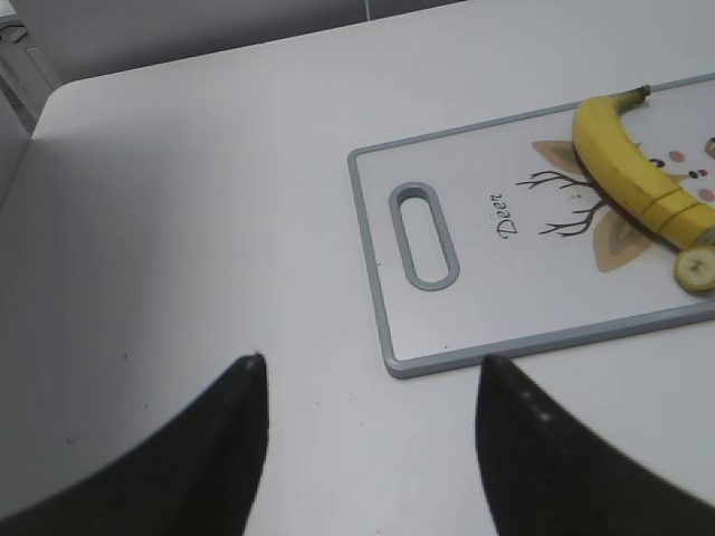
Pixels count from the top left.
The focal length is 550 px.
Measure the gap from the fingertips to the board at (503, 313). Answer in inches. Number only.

10.1

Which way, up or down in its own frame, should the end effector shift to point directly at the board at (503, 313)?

down

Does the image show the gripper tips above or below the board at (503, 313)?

below

